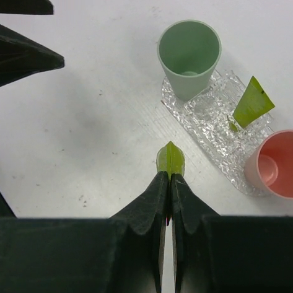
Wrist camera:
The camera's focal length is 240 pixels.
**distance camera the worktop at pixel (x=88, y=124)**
Roughly 46.5 cm

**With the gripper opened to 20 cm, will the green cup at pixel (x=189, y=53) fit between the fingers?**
Yes

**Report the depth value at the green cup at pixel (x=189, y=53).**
Roughly 40.5 cm

